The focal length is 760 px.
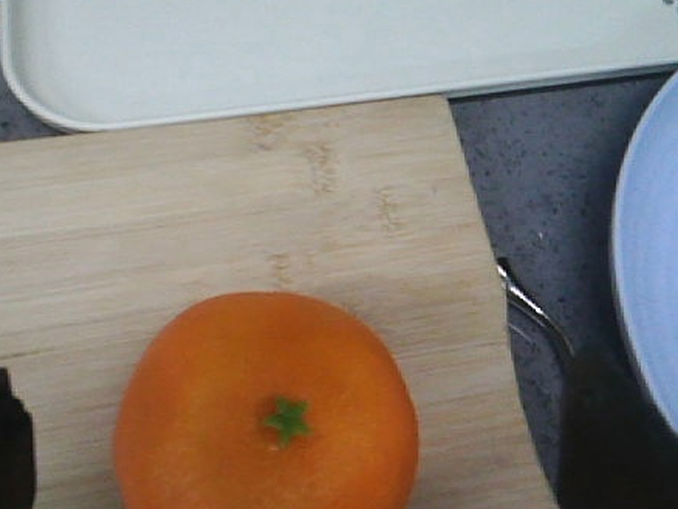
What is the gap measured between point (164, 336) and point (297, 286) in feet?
0.20

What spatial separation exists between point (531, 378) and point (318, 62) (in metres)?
0.14

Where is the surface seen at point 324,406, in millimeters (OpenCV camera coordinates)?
(-3, 34, 169)

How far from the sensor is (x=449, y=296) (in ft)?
0.80

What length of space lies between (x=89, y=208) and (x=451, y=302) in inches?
4.66

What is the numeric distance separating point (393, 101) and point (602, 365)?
0.18 metres

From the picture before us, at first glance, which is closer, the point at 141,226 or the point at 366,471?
the point at 366,471

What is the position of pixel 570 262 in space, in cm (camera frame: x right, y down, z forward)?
(8.1, 0.3, 27.0)

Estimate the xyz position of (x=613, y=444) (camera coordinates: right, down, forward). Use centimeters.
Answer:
(3.3, 2.3, 9.2)

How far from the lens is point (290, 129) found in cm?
25.8

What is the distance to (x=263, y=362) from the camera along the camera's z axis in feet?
0.56

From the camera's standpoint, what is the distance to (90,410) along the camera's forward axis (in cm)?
21.5

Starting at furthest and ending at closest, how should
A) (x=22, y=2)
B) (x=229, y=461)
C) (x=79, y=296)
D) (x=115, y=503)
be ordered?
(x=22, y=2)
(x=79, y=296)
(x=115, y=503)
(x=229, y=461)

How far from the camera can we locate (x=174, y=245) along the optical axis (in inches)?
9.33

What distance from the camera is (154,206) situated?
0.24 metres

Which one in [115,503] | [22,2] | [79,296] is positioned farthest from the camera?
[22,2]

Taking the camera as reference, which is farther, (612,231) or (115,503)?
(612,231)

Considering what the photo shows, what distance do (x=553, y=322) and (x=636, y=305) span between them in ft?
0.10

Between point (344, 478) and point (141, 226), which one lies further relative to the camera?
point (141, 226)

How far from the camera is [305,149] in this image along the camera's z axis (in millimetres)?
256

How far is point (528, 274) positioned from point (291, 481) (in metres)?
0.14

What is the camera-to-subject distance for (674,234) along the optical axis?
0.28 meters

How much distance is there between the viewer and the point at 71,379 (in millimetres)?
217
